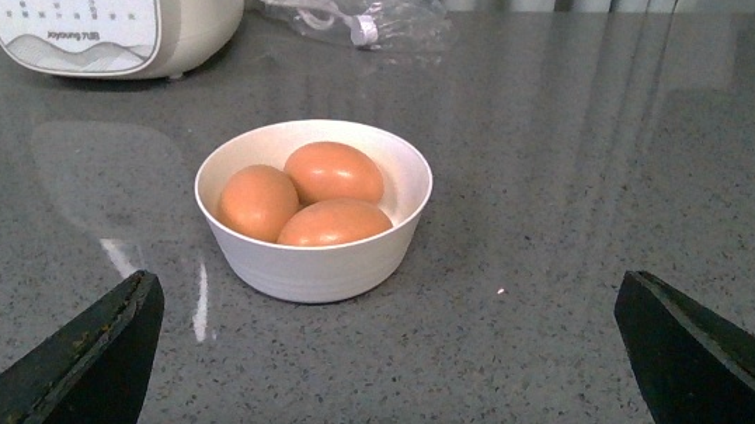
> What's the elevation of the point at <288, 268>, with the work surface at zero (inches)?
1.3 inches.
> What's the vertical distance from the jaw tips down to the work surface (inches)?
4.8 inches.
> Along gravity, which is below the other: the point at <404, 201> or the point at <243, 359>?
The point at <243, 359>.
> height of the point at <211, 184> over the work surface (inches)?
1.6 inches.
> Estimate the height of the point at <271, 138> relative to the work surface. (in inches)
1.7 inches.
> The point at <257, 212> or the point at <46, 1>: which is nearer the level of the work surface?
The point at <257, 212>.
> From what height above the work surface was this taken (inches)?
7.6 inches.
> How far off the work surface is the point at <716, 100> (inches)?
0.0 inches.
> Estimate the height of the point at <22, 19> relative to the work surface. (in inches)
2.7 inches.
